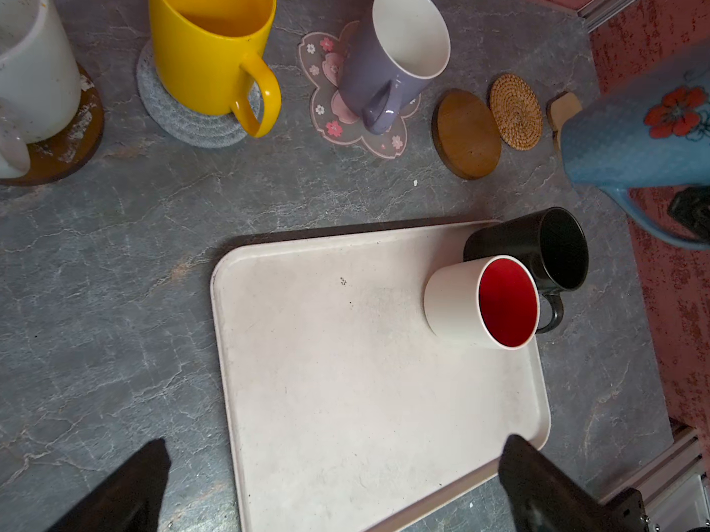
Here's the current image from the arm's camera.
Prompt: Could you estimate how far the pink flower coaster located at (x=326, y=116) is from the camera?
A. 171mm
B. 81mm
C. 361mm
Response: C. 361mm

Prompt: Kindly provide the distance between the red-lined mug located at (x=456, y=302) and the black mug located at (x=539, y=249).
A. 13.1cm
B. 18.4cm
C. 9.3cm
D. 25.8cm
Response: C. 9.3cm

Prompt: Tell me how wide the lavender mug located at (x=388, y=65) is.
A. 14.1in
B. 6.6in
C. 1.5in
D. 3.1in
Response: D. 3.1in

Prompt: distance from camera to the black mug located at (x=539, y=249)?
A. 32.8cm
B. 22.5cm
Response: A. 32.8cm

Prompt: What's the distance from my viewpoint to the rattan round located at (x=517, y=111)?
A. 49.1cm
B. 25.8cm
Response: A. 49.1cm

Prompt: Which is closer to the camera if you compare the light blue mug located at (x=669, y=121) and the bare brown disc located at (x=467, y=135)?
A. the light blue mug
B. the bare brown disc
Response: A. the light blue mug

